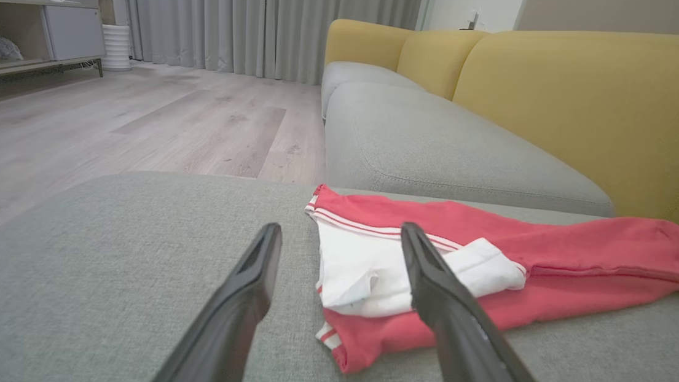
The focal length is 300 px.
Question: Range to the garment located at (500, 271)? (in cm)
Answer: 19.0 centimeters

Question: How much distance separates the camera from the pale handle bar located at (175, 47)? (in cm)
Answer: no pale handle bar in this image

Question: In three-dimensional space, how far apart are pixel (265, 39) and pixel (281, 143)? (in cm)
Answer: 226.3 centimeters

